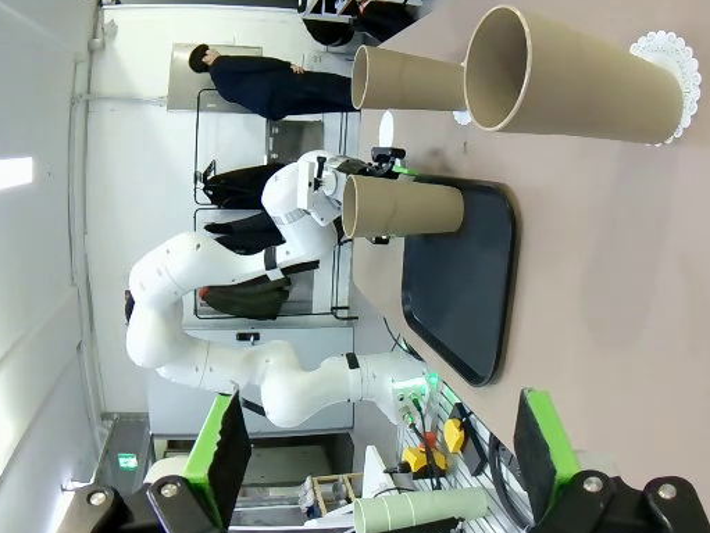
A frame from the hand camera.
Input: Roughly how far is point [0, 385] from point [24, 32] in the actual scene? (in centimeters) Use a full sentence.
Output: The distance of point [0, 385] from point [24, 32] is about 218.2 cm.
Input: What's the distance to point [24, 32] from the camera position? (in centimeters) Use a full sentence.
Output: The camera is separated from point [24, 32] by 244.3 cm.
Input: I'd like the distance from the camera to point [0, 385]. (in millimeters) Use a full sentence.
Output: In this image, the depth of point [0, 385] is roughly 2382 mm.
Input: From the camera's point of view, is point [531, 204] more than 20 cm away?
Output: yes
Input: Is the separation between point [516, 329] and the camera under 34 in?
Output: yes
